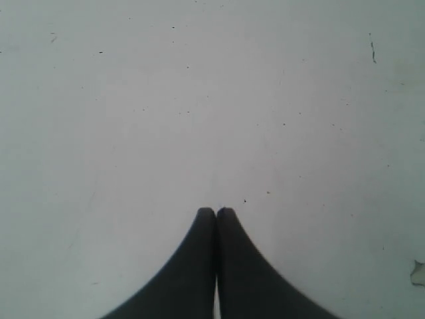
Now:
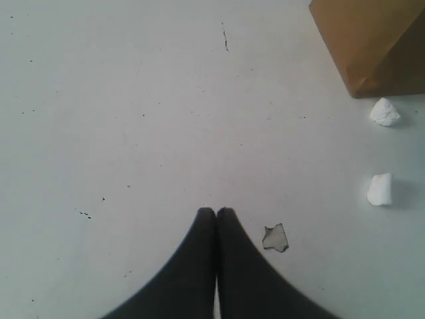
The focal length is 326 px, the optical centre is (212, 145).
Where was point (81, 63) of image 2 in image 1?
[228, 71]
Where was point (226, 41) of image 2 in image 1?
[373, 52]
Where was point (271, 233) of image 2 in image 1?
[421, 268]
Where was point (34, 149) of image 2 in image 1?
[187, 147]
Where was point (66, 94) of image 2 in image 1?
[214, 99]
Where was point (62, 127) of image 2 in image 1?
[209, 130]
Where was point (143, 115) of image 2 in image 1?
[283, 124]
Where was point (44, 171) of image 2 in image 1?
[194, 168]
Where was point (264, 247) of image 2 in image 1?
[412, 282]
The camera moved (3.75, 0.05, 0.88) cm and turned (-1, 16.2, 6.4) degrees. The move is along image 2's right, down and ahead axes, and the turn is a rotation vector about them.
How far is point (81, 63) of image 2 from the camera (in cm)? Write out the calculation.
In image 1: (228, 71)
Lens distortion: small
Without the rotation = (228, 71) rotated by (1, -16.2, -6.4) degrees = (125, 67)
Parallax in x = 125 - 81 = 44 px
Pixels from centre = 125 - 212 = -87 px
Depth = (focal length × move right - pixels from centre × move ahead) / parallax = (326 × 3.75 - (-87) × 0.88) / 44 = (1222.5 - (-76.56)) / 44 = 1299.06 / 44 = 29.5 cm
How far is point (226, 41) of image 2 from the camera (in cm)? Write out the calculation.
In image 1: (373, 52)
Lens distortion: small
Without the rotation = (373, 52) rotated by (1, -16.2, -6.4) degrees = (260, 43)
Parallax in x = 260 - 226 = 34 px
Pixels from centre = 260 - 212 = 48 px
Depth = (focal length × move right - pixels from centre × move ahead) / parallax = (326 × 3.75 - 48 × 0.88) / 34 = (1222.5 - 42.24) / 34 = 1180.26 / 34 = 34.7 cm
